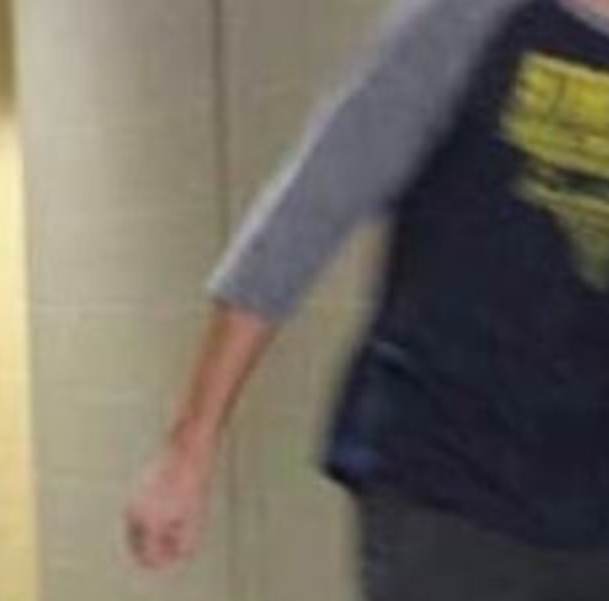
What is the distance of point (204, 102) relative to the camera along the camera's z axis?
8332 millimetres

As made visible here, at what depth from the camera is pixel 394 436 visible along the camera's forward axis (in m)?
3.47

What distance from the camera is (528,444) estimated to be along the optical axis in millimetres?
3429

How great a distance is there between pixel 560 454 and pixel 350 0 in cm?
400

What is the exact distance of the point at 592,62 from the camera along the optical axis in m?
3.42

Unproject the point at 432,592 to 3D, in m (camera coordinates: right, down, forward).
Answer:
(0.12, 0.27, 3.43)

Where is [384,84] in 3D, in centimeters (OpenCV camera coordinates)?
(7, -20, 340)

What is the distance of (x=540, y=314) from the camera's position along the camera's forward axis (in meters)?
3.40

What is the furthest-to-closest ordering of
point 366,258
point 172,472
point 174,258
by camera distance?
point 174,258 → point 366,258 → point 172,472

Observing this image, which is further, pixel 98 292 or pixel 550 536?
pixel 98 292

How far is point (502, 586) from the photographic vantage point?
3.44m

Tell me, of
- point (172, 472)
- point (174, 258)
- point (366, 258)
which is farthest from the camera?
point (174, 258)

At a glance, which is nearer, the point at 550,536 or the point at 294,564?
the point at 550,536

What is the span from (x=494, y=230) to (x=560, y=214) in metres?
0.06

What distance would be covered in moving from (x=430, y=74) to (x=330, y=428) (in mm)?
377

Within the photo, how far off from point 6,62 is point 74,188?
2.02 meters

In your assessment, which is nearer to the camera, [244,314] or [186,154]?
[244,314]

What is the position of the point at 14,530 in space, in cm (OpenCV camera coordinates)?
(-90, 71, 1156)

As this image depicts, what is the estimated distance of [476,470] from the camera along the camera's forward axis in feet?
11.3

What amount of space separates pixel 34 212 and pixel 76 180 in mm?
450

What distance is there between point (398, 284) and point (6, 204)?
26.4 feet

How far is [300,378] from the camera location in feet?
25.5

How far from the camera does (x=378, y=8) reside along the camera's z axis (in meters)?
7.22
